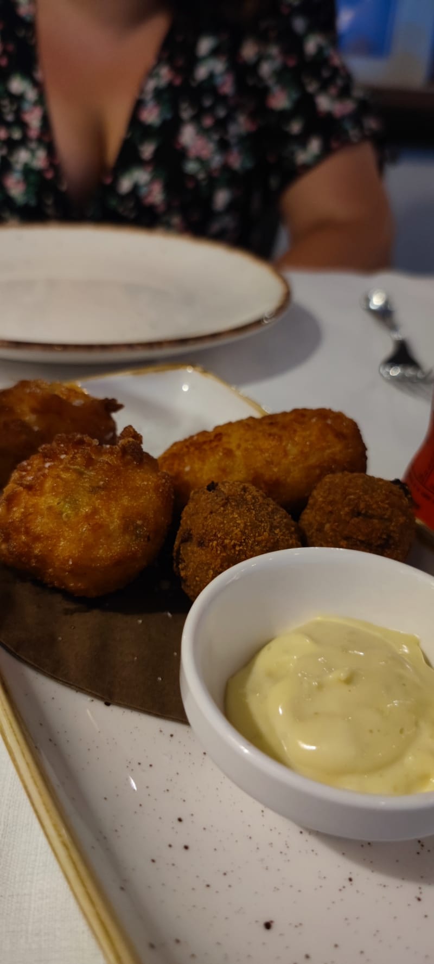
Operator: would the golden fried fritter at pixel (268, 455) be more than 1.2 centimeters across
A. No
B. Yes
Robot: B. Yes
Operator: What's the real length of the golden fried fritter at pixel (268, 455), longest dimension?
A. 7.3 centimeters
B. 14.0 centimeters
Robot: A. 7.3 centimeters
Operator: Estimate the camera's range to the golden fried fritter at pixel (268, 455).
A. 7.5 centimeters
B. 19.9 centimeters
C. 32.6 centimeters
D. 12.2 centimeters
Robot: C. 32.6 centimeters
